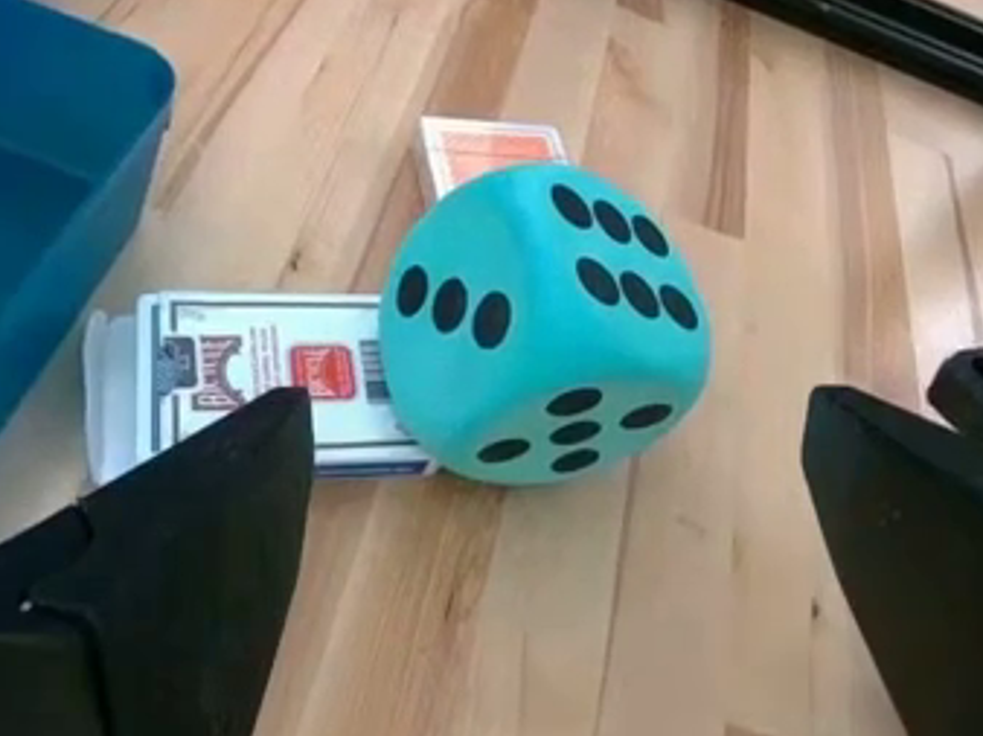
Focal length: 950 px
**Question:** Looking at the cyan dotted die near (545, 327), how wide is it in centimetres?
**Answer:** 10.2 cm

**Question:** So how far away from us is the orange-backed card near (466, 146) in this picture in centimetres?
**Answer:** 41.0 cm

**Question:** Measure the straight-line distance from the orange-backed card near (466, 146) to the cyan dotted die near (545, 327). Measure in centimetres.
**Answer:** 16.2 cm

